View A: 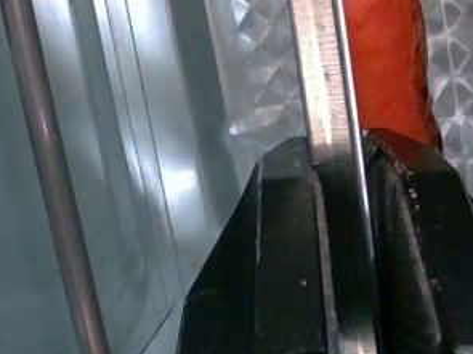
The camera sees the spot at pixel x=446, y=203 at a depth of 70 mm.
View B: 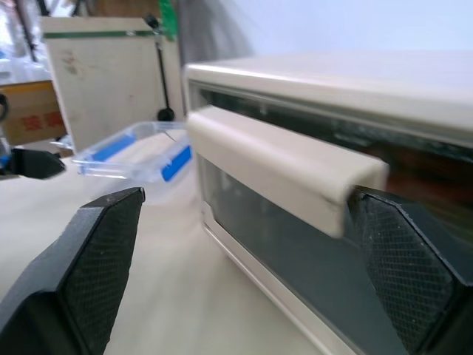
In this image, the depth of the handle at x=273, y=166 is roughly 127 mm.
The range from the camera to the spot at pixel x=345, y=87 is 132 mm.
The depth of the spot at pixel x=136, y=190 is 97 mm.
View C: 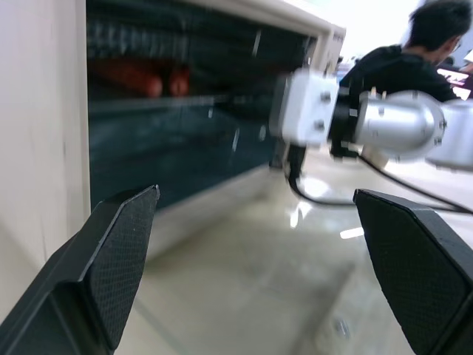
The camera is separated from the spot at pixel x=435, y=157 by 241 mm.
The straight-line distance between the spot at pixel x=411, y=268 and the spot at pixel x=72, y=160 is 141 mm.
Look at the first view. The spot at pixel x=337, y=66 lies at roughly 78 mm from the camera.
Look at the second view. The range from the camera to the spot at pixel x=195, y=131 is 193 mm.
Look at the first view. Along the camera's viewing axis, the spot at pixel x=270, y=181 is 76 mm out.
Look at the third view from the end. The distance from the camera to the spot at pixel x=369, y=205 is 78 mm.
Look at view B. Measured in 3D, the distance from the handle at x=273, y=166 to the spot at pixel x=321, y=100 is 47 mm.
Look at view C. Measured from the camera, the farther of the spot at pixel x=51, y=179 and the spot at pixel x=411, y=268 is the spot at pixel x=51, y=179.
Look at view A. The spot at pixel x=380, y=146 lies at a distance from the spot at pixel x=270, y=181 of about 16 mm.
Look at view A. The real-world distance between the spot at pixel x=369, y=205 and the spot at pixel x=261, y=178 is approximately 14 mm.
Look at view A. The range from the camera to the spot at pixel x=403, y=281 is 68 mm.
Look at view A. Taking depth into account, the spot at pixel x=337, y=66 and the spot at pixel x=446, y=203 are 21 mm apart.
